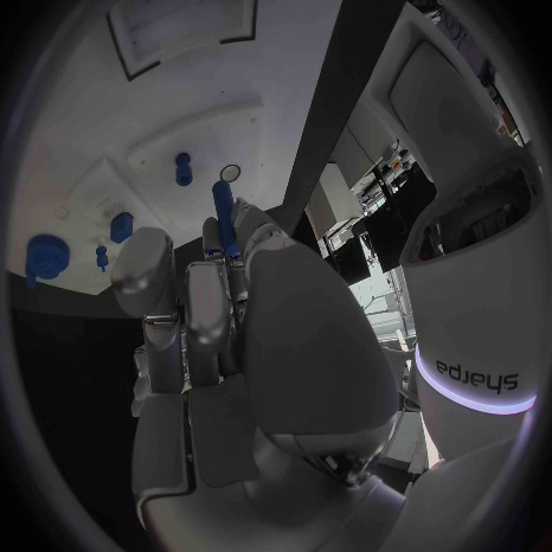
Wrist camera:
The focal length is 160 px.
From the camera's viewpoint, the farther of the spot at pixel x=218, y=178 and the spot at pixel x=219, y=121 is the spot at pixel x=218, y=178.
The segment joining the spot at pixel x=192, y=230 and the spot at pixel x=219, y=123 has a length of 5 inches.
The camera's distance to the spot at pixel x=140, y=169 comes out to 3 inches.
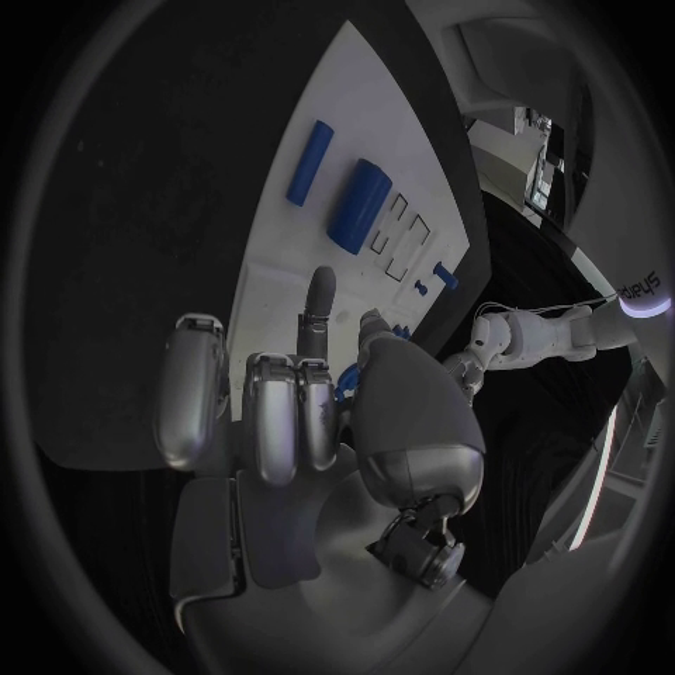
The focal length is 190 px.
From the camera's viewpoint, the farther of the cylinder at x=360, y=207 and the spot at pixel x=259, y=336 is the spot at pixel x=259, y=336.
The segment joining the spot at pixel x=466, y=231 and the cylinder at x=360, y=207 has a length of 11 inches.
The camera's distance to the spot at pixel x=466, y=231 comes out to 11 inches.
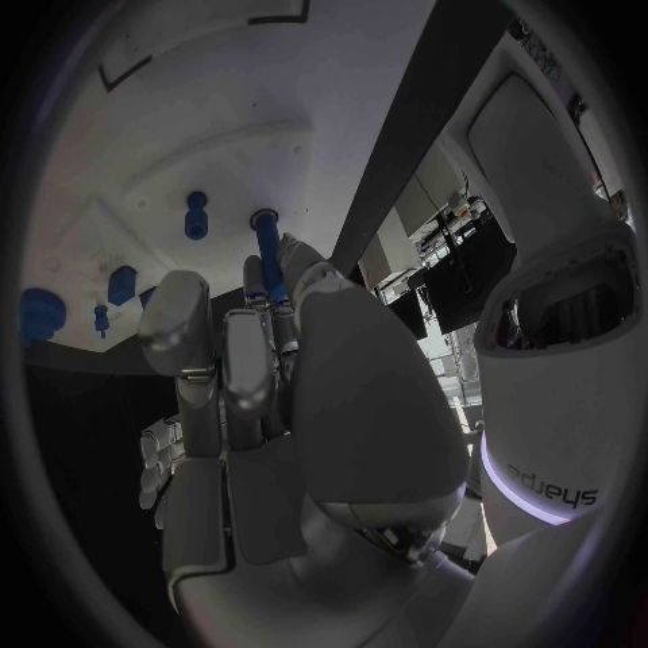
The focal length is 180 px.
From the camera's viewpoint, the farther of the slim blue peg at x=269, y=255 and the spot at pixel x=404, y=269 is the spot at pixel x=404, y=269.
The segment joining the spot at pixel x=446, y=211 and the slim blue peg at x=269, y=255 has a length of 40 inches.
The camera's distance to the spot at pixel x=451, y=185 comes out to 25 inches.
